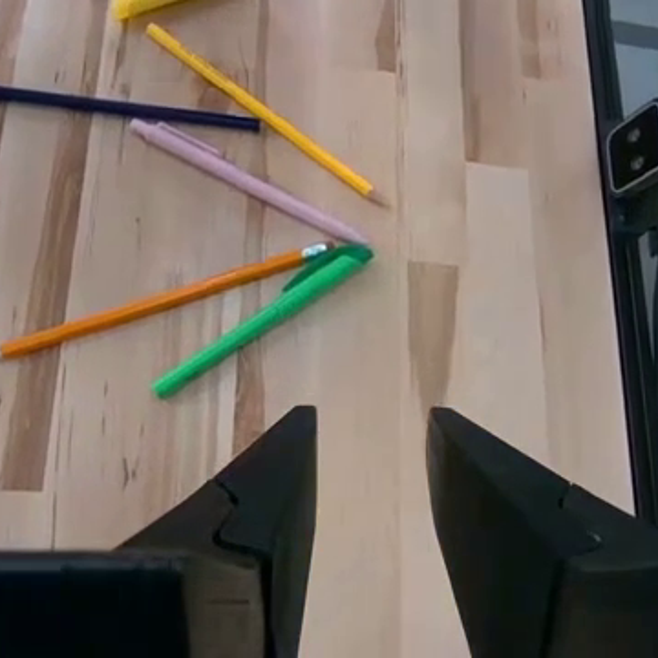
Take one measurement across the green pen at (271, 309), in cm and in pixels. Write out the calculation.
True size ≈ 13.7 cm
Edge pixels: (153, 388), (365, 247)
Apparent size = √((365 − 153)² + (388 − 247)²) = 255 px
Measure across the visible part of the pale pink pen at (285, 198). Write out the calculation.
True size ≈ 14.8 cm
Edge pixels: (135, 121), (367, 241)
Apparent size = √((367 − 135)² + (241 − 121)²) = 261 px
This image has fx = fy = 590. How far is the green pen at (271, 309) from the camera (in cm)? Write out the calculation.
Distance from the camera = focal length × true size / apparent size = 590 × 13.7 / 255 = 31.7 cm
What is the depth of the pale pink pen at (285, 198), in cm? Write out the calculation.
Distance from the camera = focal length × true size / apparent size = 590 × 14.8 / 261 = 33.5 cm
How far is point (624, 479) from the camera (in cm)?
34.7
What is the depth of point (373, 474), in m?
0.32
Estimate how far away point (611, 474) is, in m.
0.35
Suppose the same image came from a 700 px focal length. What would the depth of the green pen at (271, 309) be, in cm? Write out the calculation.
Distance from the camera = focal length × true size / apparent size = 700 × 13.7 / 255 = 37.6 cm
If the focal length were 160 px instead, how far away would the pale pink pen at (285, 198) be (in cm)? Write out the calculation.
Distance from the camera = focal length × true size / apparent size = 160 × 14.8 / 261 = 9.1 cm
